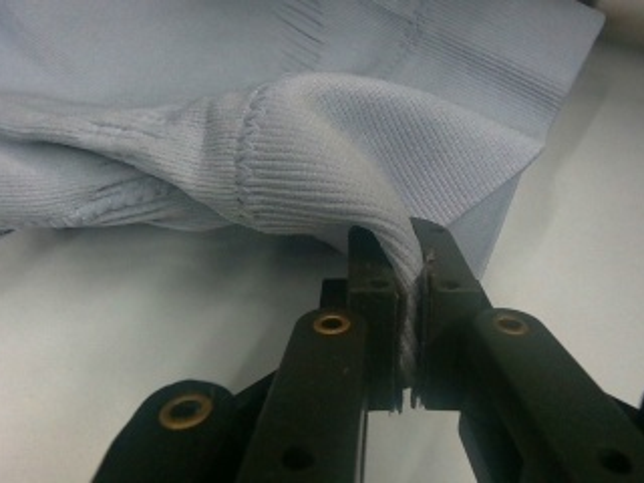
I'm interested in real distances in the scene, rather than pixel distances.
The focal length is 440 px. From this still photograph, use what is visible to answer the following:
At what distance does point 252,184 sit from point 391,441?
0.083m

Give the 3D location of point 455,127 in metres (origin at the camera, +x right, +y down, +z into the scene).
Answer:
(0.036, -0.031, 0.115)

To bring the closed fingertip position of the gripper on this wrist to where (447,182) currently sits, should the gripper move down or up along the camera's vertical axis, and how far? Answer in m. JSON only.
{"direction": "up", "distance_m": 0.024}

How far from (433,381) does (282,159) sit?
2.15 inches

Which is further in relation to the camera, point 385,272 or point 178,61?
point 178,61

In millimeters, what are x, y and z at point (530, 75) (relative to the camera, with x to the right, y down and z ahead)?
(81, -64, 163)

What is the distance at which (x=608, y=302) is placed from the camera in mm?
137

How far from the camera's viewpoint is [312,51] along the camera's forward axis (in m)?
0.185

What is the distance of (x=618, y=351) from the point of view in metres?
0.131

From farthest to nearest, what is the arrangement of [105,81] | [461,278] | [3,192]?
[105,81] → [3,192] → [461,278]

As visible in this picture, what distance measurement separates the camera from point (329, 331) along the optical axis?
0.236 feet

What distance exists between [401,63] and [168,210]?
11.1 centimetres

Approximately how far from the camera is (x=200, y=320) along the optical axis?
143 millimetres

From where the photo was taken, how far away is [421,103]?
4.46 inches

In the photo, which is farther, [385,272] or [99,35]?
[99,35]

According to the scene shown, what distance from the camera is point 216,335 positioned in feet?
0.461

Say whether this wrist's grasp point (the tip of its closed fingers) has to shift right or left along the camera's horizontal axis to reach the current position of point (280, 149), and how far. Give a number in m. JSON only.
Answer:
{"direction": "left", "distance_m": 0.027}

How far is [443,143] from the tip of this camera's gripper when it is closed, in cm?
3.7

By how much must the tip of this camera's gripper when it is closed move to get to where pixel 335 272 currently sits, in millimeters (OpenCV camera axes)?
(-14, 3, 31)

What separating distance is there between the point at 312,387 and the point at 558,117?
6.41 inches

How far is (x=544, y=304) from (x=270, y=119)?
105 millimetres

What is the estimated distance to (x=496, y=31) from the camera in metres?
0.169

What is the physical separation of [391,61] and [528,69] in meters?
0.054

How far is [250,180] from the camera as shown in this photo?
9.7 cm

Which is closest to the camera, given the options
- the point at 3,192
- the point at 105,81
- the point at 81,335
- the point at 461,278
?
the point at 461,278

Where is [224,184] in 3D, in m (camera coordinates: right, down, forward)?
(-0.022, -0.013, 0.100)

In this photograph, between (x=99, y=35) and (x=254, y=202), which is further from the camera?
(x=99, y=35)
